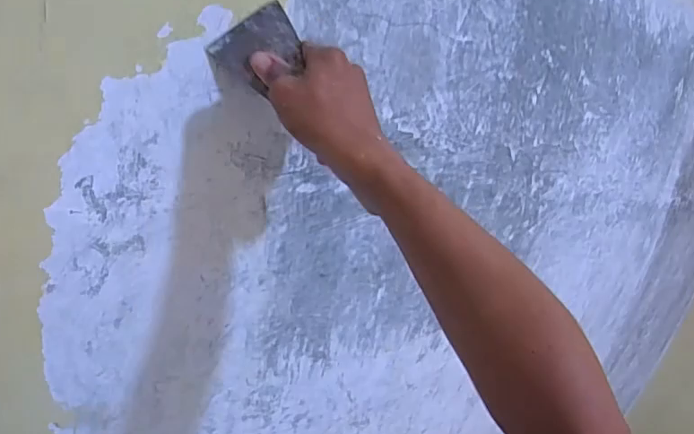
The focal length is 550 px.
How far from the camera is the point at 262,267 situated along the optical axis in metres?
0.543

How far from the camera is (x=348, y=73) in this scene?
0.394 meters

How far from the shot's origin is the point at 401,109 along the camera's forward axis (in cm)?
56.0

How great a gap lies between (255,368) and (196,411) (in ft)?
0.278

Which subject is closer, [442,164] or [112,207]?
[112,207]

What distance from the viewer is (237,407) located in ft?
2.057

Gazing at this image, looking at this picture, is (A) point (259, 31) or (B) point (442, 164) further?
(B) point (442, 164)

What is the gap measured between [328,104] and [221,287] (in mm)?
242

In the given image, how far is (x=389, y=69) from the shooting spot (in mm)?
527

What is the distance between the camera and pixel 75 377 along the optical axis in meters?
0.467

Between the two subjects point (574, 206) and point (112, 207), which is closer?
point (112, 207)

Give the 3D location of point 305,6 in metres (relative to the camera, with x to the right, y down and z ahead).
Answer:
(-0.025, -0.177, 0.442)

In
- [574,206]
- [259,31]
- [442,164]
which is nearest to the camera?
[259,31]

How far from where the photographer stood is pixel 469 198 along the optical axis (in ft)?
2.273

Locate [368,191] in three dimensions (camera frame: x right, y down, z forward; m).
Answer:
(0.015, -0.017, 0.375)

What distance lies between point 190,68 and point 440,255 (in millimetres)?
232

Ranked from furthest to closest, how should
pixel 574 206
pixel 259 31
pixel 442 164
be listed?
pixel 574 206 → pixel 442 164 → pixel 259 31

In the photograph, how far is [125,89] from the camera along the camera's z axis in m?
0.382

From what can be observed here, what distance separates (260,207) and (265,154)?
5.3 cm

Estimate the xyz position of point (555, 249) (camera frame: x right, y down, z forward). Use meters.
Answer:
(0.367, 0.043, 0.906)

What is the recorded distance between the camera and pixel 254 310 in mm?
564

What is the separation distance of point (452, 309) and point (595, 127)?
612mm

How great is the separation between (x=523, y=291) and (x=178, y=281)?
312 millimetres
